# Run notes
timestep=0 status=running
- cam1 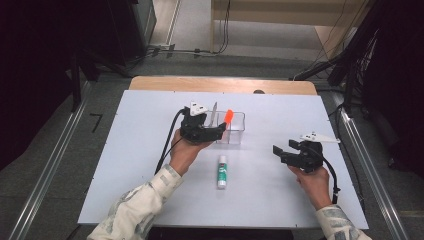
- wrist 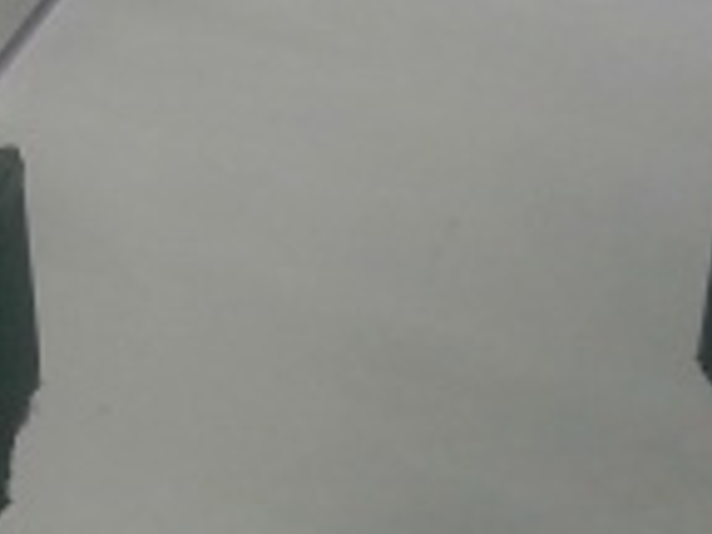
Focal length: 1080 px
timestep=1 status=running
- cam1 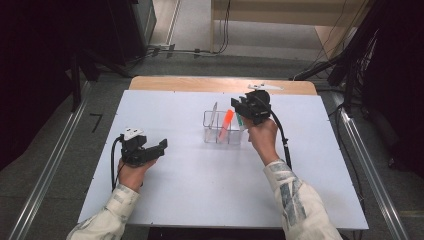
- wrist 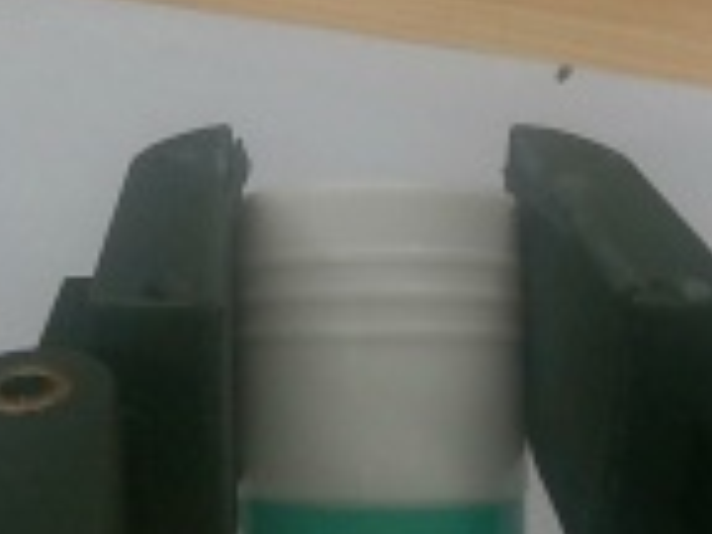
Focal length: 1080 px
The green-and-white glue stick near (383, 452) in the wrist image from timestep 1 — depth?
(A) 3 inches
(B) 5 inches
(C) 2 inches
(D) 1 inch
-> A
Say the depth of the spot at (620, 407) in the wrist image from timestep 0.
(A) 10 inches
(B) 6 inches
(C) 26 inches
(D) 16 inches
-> B
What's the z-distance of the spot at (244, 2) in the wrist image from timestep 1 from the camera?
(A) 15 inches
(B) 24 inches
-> A
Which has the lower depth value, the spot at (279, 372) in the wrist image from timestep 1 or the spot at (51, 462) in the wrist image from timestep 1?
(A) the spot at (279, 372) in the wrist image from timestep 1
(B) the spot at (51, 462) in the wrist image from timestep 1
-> B
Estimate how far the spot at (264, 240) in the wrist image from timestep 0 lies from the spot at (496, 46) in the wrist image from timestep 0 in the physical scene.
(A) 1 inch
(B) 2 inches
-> B
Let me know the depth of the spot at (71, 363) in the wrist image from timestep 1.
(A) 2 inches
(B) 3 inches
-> B
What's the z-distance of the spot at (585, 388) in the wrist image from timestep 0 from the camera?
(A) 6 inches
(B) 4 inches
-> A
